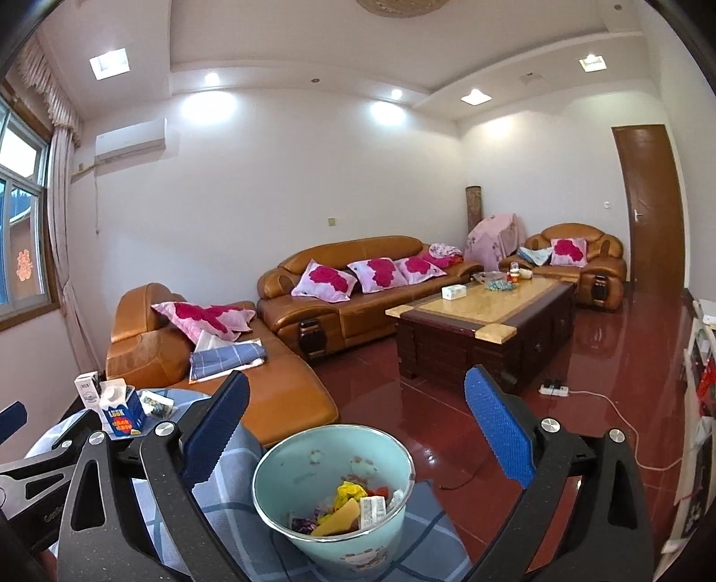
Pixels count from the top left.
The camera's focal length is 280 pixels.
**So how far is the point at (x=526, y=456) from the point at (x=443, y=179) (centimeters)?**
Close to 444.7 centimeters.

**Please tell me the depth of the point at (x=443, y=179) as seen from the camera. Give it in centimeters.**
It's 389.1 centimeters away.

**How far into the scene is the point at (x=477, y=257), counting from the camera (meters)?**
That's 3.539 meters.

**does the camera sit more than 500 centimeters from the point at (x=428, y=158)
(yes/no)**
No

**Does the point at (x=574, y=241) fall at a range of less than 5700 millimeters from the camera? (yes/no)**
Yes

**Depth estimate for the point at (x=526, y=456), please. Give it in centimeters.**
It's roughly 6.6 centimeters from the lens.

